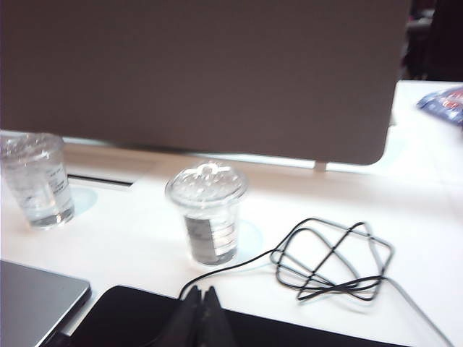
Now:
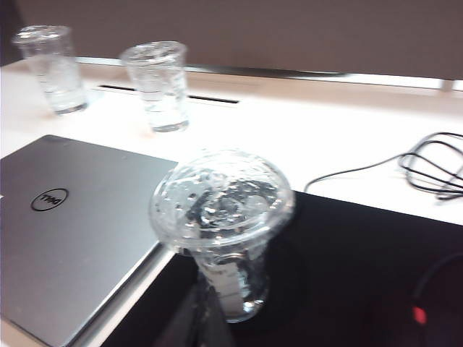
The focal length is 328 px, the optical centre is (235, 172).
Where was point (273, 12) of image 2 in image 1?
[165, 98]
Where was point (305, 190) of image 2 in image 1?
[180, 295]
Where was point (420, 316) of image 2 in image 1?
out of view
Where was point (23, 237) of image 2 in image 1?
out of view
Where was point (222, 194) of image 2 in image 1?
out of view
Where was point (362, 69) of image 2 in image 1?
[249, 150]
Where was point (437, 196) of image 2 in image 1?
[298, 296]
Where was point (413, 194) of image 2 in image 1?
[279, 292]
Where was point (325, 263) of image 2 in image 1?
out of view
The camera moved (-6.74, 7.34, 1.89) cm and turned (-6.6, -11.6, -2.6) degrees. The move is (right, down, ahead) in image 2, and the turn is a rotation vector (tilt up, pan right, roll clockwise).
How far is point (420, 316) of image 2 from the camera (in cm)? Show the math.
Match in image 1: out of view, so can't triangulate
Depth by eye ≈ 21.4 cm
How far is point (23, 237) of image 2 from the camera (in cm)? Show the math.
Match in image 1: out of view, so can't triangulate
Depth by eye ≈ 32.9 cm
